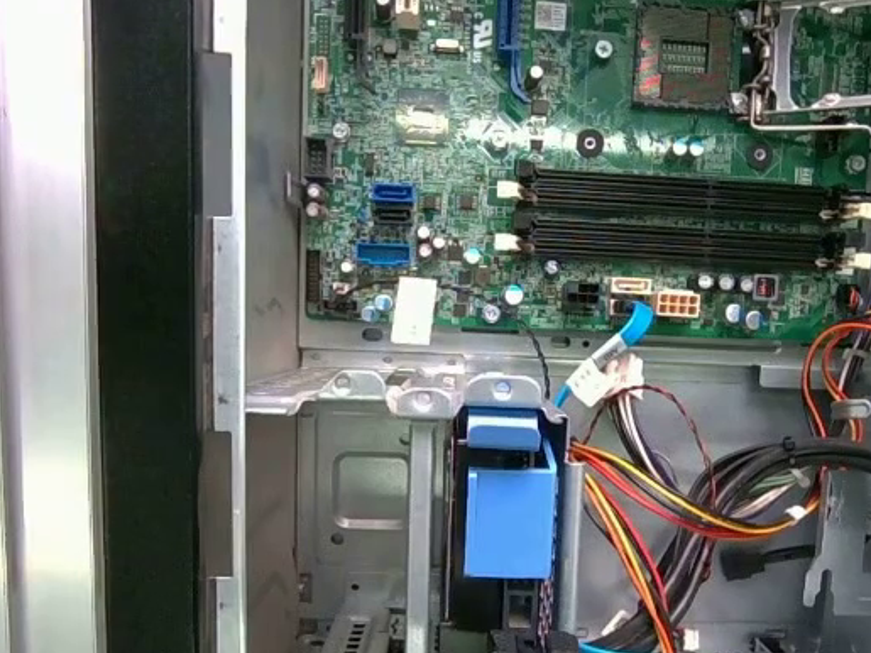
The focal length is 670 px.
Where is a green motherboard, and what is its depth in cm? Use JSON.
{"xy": [536, 148], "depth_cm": 28.8}
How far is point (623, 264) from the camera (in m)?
0.295
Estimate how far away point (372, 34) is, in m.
0.279
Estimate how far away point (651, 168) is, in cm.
29.3
